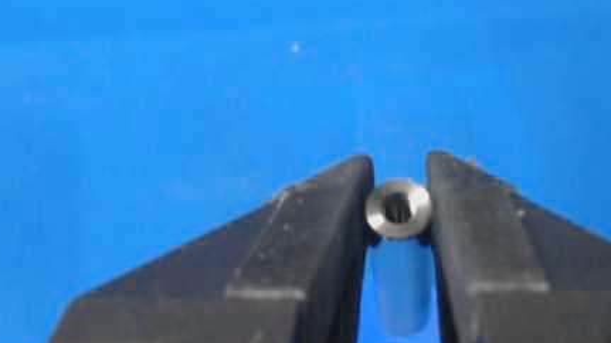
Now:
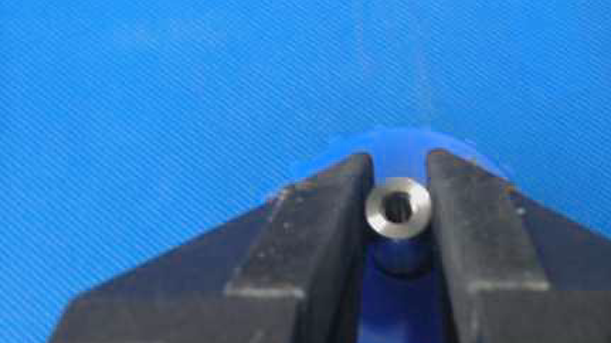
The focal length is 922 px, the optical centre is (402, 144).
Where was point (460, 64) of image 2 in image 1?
hidden
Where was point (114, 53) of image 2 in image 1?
[166, 207]
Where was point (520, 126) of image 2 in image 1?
hidden
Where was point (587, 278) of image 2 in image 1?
on the gripper
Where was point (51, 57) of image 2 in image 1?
[116, 210]
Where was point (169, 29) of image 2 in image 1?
[211, 188]
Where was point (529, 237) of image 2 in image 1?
on the gripper
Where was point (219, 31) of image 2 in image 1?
[251, 191]
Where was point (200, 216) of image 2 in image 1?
out of view
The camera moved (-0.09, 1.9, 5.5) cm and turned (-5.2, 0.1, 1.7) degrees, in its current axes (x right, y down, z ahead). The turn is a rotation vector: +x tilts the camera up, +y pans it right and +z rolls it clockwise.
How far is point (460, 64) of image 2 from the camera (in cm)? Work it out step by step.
Match in image 1: hidden, so can't triangulate
Depth ~ 23.6 cm
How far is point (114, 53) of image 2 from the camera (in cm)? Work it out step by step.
Match in image 1: (166, 207)
Lens distortion: small
Corrected for the turn = (166, 207) rotated by (5.2, -0.1, -1.7) degrees = (166, 130)
Shift in y = 130 - 53 = 77 px
Pixels from centre = 130 - 144 = -14 px
Depth = (focal length * move down - pixels from centre * move ahead) / shift = (922 * 1.9 - (-14) * 5.5) / 77 = (1751.8 - (-77)) / 77 = 1828.8 / 77 = 23.8 cm
